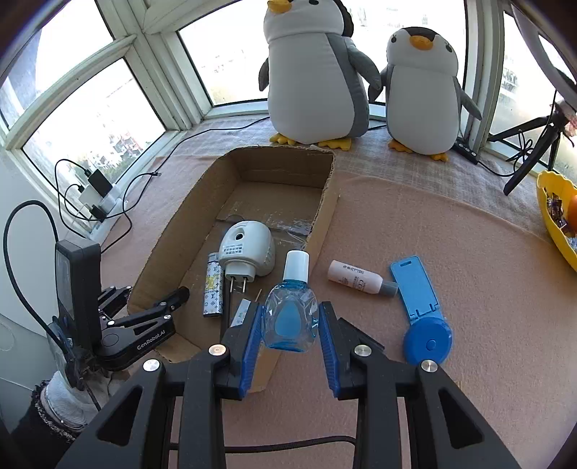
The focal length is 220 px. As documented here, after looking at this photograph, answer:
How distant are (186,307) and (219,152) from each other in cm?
32.5

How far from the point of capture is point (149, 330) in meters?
0.157

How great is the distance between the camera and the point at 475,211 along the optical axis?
22.1cm

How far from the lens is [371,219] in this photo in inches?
9.97

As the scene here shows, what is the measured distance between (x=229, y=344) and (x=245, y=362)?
0.012 metres

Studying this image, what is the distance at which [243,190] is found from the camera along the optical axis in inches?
12.55

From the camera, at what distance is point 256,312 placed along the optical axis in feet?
0.346

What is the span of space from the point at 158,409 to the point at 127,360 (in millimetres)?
131

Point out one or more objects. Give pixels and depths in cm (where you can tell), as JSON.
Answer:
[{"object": "blue round tape measure", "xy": [427, 341], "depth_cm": 15.7}, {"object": "cardboard box", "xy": [325, 231]}, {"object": "clear blue dropper bottle", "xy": [290, 321]}, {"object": "blue phone stand", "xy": [415, 289], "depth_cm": 19.6}, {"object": "small white bottle", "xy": [355, 280], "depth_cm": 20.4}, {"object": "yellow fruit bowl", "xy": [555, 224]}]

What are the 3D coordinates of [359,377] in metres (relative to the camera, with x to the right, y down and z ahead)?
(0.024, 0.044, 0.066)

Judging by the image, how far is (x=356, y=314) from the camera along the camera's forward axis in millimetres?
204

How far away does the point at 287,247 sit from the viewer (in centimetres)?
25.3

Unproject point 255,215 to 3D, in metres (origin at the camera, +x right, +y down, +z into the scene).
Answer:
(-0.044, -0.046, 0.284)

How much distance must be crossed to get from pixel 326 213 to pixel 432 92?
0.233 meters

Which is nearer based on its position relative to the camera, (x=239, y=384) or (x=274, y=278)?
(x=239, y=384)

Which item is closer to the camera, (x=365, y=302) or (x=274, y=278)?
(x=365, y=302)

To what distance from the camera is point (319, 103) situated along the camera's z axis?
0.922ft

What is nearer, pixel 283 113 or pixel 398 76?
pixel 398 76
